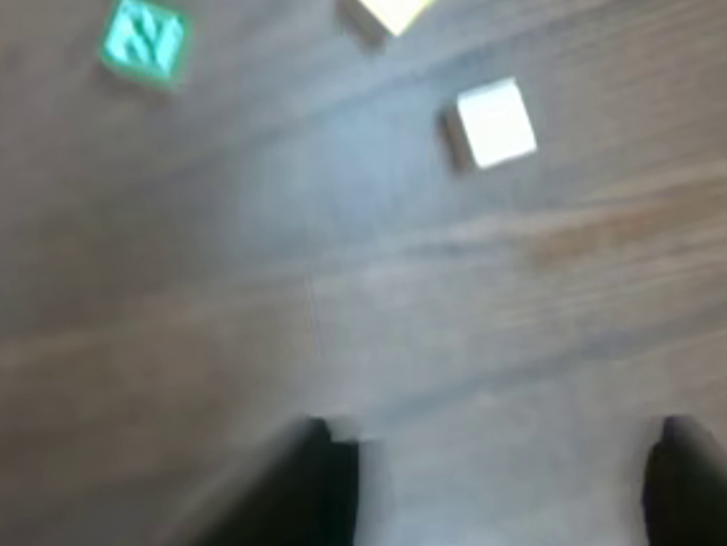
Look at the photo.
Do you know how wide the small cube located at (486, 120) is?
1.3 inches

